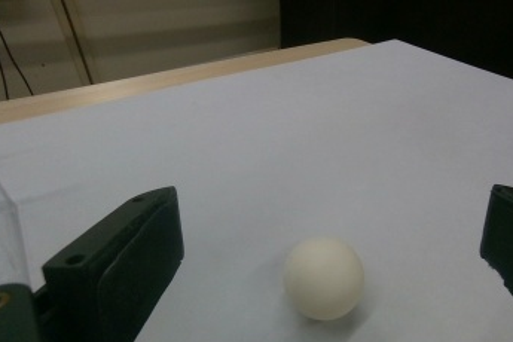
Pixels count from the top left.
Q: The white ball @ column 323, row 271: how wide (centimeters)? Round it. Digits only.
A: 4
